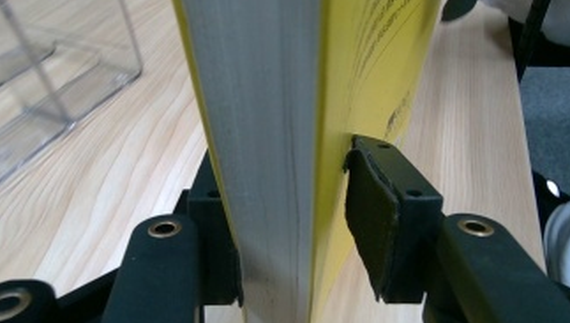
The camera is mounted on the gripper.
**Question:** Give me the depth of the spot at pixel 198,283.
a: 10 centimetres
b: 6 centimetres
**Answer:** b

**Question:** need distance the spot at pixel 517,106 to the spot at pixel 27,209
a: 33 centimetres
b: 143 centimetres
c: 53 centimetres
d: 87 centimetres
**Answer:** a

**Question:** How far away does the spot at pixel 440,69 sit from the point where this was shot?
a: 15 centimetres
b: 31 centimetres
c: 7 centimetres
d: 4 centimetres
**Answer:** b

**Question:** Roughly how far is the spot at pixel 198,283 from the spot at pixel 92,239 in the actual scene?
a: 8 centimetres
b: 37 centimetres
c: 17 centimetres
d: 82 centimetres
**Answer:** c

